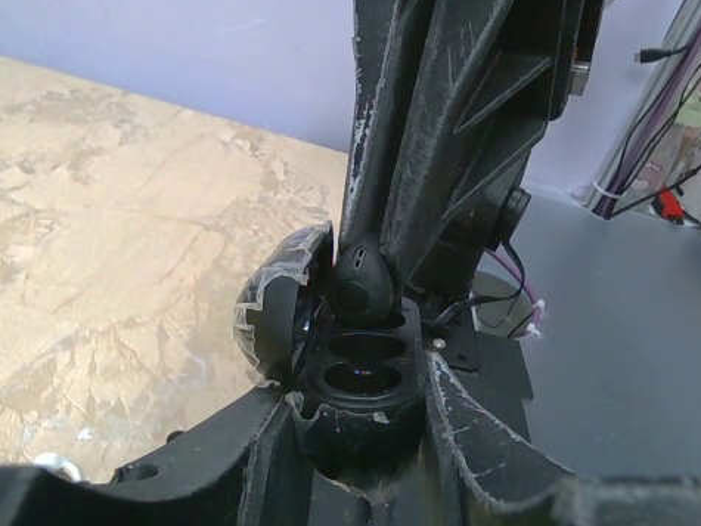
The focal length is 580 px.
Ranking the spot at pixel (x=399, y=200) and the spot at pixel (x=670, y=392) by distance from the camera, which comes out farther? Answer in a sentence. The spot at pixel (x=670, y=392), it's more distant.
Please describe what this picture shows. A close-up view from a robot's gripper shows worn black mechanical parts around a small open black case with a black earbud-like object at its top, beside a mottled beige surface and a grey one.
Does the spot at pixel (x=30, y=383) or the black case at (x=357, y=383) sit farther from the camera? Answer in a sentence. The farther one is the spot at pixel (x=30, y=383).
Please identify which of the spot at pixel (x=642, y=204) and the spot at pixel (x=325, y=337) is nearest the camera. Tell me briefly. The spot at pixel (x=325, y=337), by the look of it.
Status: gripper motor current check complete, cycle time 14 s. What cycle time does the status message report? The reported cycle time is 14 s.
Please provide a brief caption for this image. Robotic gripper at work on a tabletop
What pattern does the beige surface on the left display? It has an irregular, mottled pattern of lighter and darker patches.
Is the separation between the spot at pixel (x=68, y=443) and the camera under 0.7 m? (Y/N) Y
